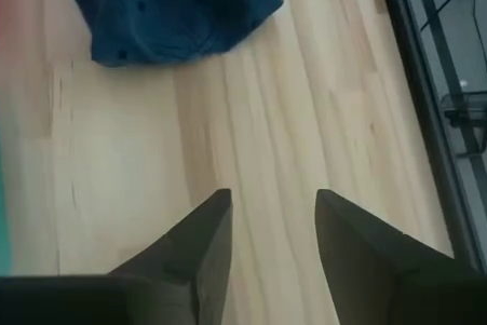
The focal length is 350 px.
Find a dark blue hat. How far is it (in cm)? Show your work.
Pixel: (172, 7)
Endpoints: (80, 7), (279, 7)
Apparent size = 279 - 80 = 199 px
True size ≈ 19.3 cm
Depth = focal length · true size / apparent size = 350 · 19.3 / 199 = 33.9 cm
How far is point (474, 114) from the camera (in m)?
1.214
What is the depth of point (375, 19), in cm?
42.9
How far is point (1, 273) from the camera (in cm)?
25.8
